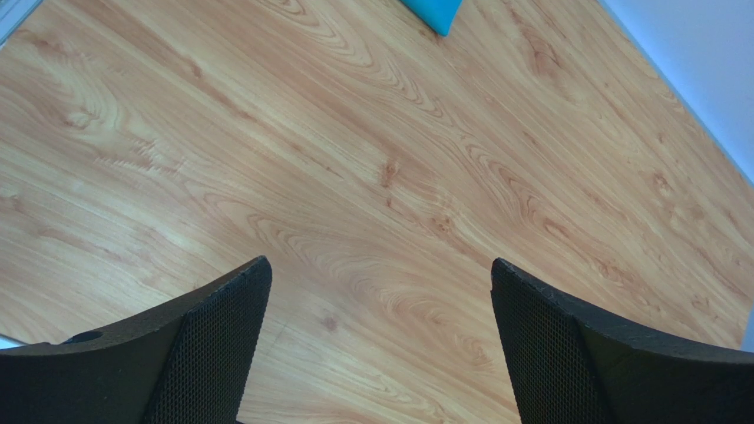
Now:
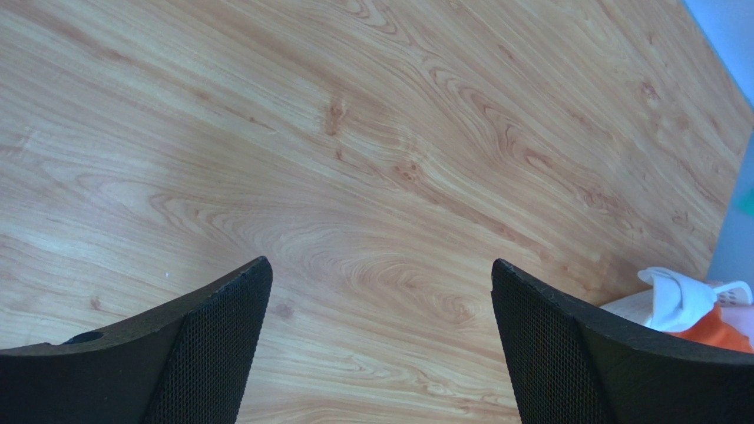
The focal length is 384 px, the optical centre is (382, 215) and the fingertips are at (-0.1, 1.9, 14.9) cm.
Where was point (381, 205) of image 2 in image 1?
[418, 248]
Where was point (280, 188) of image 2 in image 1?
[341, 222]
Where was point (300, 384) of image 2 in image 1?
[334, 392]
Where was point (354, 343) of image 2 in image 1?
[383, 364]
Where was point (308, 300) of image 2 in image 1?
[350, 318]
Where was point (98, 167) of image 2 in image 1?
[219, 189]
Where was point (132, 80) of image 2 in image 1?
[252, 132]
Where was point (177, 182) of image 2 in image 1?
[268, 207]
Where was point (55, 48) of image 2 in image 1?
[210, 108]
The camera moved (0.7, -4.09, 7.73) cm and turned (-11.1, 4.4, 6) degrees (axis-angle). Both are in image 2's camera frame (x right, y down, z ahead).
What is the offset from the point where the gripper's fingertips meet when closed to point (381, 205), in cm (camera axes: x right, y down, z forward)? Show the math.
Same point in image 1: (418, 248)
Lens distortion: small
With the camera's turn undone = (418, 248) rotated by (11.1, -4.4, -6) degrees = (388, 171)
Parallax in y = 171 - 205 = -34 px
Pixels from centre = 171 - 215 = -44 px
Depth = (focal length × move down - pixels from centre × move ahead) / parallax = (384 × (-4.09) - (-44) × 7.73) / (-34) = (-1570.56 - (-340.12)) / (-34) = -1230.44 / (-34) = 36.2 cm
Right of the camera = (x - centre x) × depth / focal length = (381 - 382) × 36.2 / 384 = -0.1 cm
Down from the camera = (y - centre y) × depth / focal length = (205 - 215) × 36.2 / 384 = -0.9 cm
Offset = (right, down, depth) - fingertips = (-0.1, -0.9, 36.2) - (-0.1, 1.9, 14.9) = (0.0, -2.8, 21.3) cm
Would closing now pinch that exact spot? no
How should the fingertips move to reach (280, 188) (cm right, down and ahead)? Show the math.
Same point in image 1: (341, 222)
Lens distortion: small
With the camera's turn undone = (341, 222) rotated by (11.1, -4.4, -6) degrees = (307, 153)
Parallax in y = 153 - 188 = -35 px
Pixels from centre = 153 - 215 = -62 px
Depth = (focal length × move down - pixels from centre × move ahead) / parallax = (384 × (-4.09) - (-62) × 7.73) / (-35) = (-1570.56 - (-479.26)) / (-35) = -1091.3 / (-35) = 31.2 cm
Right of the camera = (x - centre x) × depth / focal length = (280 - 382) × 31.2 / 384 = -8.3 cm
Down from the camera = (y - centre y) × depth / focal length = (188 - 215) × 31.2 / 384 = -2.2 cm
Offset = (right, down, depth) - fingertips = (-8.3, -2.2, 31.2) - (-0.1, 1.9, 14.9) = (-8.2, -4.1, 16.3) cm
Would closing now pinch that exact spot? no
